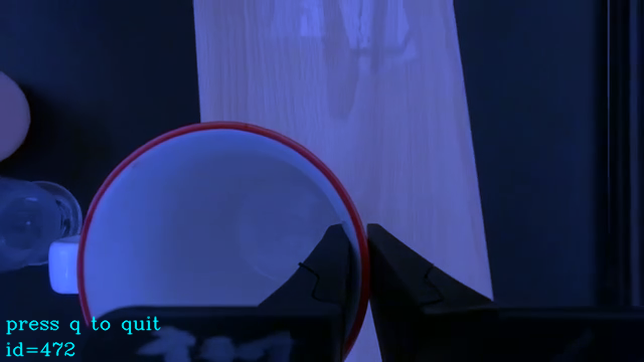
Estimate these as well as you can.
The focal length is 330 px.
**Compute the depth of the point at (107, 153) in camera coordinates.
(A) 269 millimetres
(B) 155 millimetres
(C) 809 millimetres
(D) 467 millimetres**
(A) 269 millimetres

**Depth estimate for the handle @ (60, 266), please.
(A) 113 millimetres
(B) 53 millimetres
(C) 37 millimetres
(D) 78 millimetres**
(A) 113 millimetres

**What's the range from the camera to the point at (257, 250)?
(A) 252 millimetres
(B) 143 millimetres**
(B) 143 millimetres

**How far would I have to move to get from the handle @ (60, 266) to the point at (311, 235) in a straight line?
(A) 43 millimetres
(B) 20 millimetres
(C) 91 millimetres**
(C) 91 millimetres

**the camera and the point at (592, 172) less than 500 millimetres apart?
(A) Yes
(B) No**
(A) Yes

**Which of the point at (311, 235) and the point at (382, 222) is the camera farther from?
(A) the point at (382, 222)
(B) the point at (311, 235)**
(A) the point at (382, 222)

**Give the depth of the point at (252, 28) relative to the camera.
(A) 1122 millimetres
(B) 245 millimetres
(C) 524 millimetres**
(B) 245 millimetres

